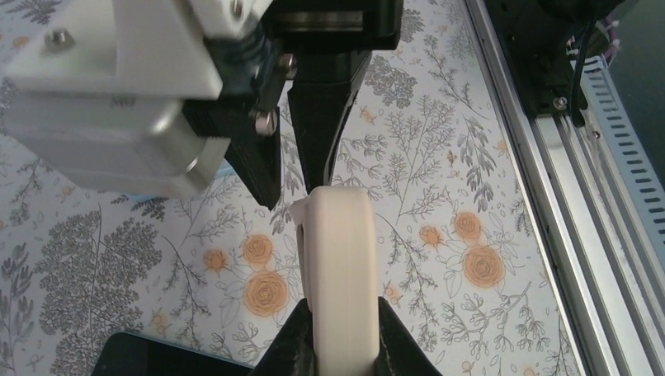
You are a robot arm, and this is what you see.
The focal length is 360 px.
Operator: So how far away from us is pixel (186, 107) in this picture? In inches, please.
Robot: Maybe 2.9 in.
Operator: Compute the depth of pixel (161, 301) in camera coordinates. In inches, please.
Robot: Around 12.3 in.
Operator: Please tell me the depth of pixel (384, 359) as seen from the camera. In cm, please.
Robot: 6.1 cm or so.
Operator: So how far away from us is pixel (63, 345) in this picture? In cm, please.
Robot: The camera is 29.6 cm from pixel (63, 345).
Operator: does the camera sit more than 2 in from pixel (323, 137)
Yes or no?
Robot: Yes.
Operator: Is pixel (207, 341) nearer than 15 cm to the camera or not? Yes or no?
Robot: No.
